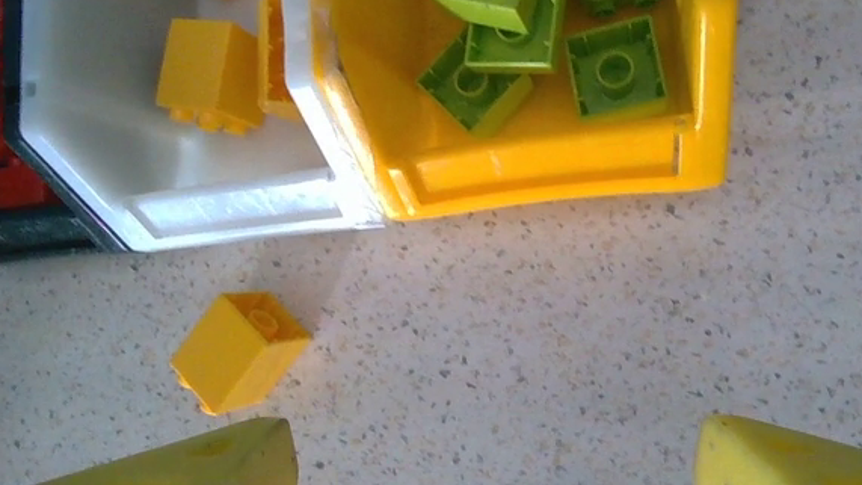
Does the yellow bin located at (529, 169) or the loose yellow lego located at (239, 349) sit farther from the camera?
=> The loose yellow lego
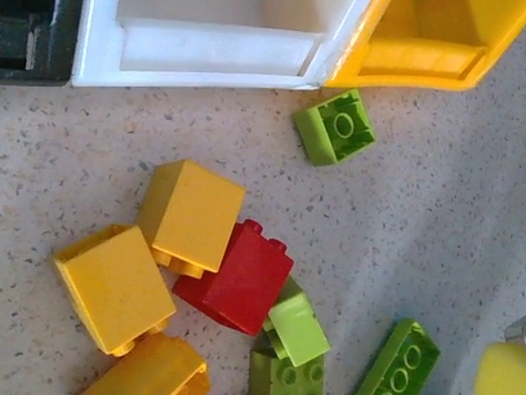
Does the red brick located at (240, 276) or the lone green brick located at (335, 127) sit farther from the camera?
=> The lone green brick
